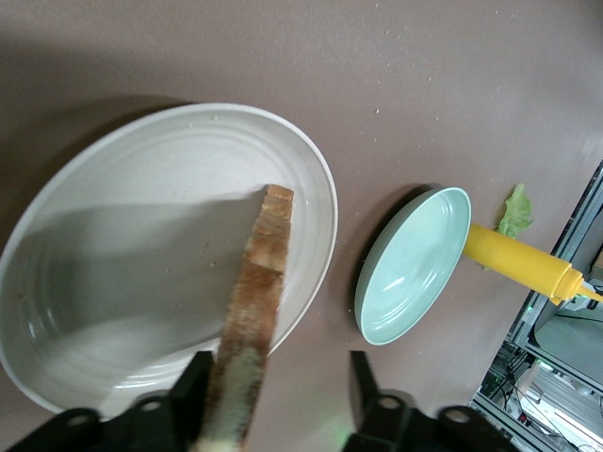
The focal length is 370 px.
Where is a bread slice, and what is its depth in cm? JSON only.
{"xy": [239, 367], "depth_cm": 13.7}
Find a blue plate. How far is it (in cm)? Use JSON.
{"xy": [409, 266], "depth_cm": 45.1}
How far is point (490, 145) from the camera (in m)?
0.478
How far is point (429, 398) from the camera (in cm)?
87.5
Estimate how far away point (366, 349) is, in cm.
48.8
